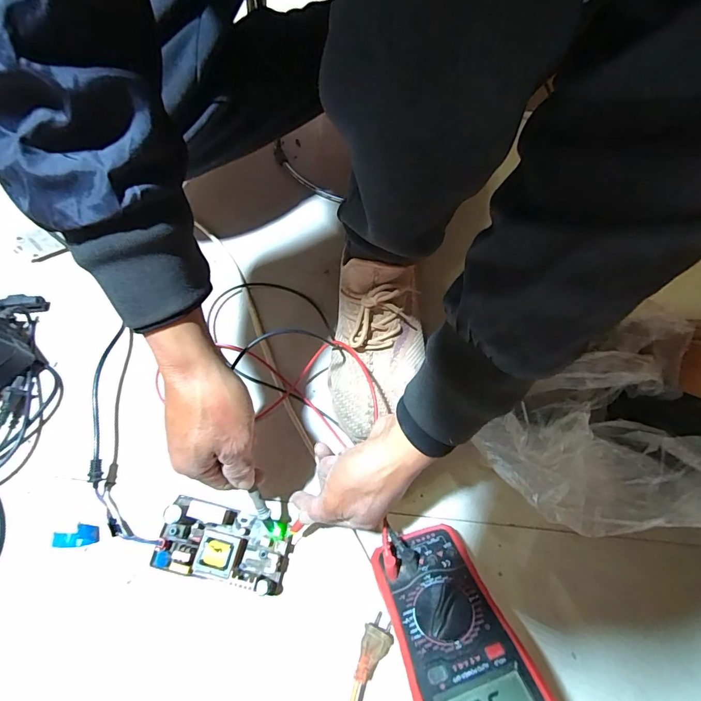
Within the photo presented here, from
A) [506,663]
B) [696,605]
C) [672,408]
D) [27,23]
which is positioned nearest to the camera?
[27,23]

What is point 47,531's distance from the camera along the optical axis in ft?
1.389

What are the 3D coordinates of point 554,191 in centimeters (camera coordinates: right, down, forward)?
(10.0, -7.8, 19.7)

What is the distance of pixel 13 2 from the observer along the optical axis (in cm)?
18.0

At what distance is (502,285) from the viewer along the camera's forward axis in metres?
0.221

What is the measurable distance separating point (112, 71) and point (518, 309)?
25.0 centimetres

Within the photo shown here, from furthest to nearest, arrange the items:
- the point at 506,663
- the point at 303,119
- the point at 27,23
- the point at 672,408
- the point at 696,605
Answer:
1. the point at 303,119
2. the point at 672,408
3. the point at 696,605
4. the point at 506,663
5. the point at 27,23

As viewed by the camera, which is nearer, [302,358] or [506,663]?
[506,663]

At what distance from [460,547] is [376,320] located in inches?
9.12

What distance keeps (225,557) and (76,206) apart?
32.0 cm

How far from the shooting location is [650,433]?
0.353 meters

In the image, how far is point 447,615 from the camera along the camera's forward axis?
32.4cm

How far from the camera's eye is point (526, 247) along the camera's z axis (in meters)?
0.211

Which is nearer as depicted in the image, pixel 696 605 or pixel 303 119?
pixel 696 605

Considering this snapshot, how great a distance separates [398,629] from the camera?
0.326m

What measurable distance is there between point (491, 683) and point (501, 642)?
2.7 cm

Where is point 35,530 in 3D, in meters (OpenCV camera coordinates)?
(-0.329, 0.188, 0.424)

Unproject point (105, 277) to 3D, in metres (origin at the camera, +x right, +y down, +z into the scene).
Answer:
(-0.156, -0.046, 0.257)

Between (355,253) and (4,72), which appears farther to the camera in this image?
(355,253)

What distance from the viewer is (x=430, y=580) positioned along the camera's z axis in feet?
1.150

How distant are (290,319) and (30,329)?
1.101 feet

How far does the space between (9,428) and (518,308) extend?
547 mm

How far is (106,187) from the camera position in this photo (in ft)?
0.748
